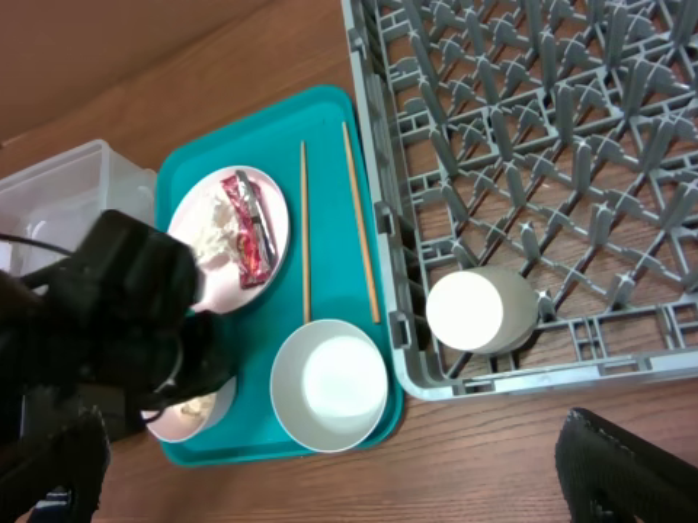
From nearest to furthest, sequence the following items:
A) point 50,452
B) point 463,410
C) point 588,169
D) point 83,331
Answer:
point 50,452, point 83,331, point 588,169, point 463,410

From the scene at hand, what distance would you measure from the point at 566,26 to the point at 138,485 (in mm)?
693

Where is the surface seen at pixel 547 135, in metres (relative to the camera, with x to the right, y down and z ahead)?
(0.185, -0.117, 0.445)

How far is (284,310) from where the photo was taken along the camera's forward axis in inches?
20.88

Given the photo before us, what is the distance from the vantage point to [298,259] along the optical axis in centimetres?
53.8

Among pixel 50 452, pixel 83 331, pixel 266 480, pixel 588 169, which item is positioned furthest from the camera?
pixel 266 480

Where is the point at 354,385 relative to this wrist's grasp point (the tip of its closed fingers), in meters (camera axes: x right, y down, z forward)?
(0.009, 0.089, 0.376)

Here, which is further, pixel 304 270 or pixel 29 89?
pixel 29 89

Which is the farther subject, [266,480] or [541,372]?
[266,480]

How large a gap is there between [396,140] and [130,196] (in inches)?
14.03

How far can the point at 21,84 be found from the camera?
0.76 metres

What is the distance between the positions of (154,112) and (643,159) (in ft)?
2.12

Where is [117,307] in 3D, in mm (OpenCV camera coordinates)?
(-158, 31, 315)

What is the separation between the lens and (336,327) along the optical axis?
466 millimetres

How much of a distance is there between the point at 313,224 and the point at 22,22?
20.74 inches

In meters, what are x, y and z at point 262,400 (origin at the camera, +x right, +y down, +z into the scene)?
(-0.095, 0.152, 0.515)

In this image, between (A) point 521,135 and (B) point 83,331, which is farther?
(A) point 521,135

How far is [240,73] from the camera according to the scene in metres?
0.66

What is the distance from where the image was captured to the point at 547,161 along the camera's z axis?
0.42 meters

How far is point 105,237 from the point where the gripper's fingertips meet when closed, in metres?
0.28

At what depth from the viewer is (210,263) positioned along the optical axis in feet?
1.89

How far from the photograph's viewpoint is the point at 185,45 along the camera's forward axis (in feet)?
2.36

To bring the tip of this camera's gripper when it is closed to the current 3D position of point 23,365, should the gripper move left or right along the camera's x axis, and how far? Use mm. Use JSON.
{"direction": "left", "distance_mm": 186}

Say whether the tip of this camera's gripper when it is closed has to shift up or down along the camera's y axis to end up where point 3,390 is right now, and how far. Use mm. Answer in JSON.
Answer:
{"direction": "down", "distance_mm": 40}

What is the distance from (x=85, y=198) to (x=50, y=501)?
2.416ft

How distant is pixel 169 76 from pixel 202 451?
552mm

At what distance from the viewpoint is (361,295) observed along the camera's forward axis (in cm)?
49.5
